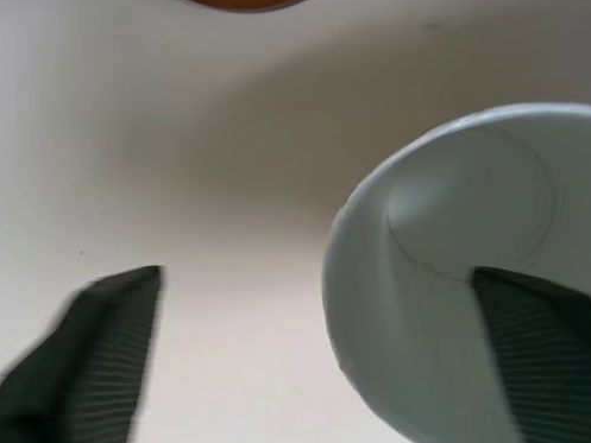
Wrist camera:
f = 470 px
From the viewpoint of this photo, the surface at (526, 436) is eight centimetres away.
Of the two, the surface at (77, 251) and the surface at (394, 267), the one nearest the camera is the surface at (394, 267).
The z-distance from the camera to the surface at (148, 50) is seventeen centimetres.
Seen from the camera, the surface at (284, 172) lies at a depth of seventeen centimetres.
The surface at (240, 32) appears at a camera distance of sixteen centimetres.
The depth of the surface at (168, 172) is eighteen centimetres.
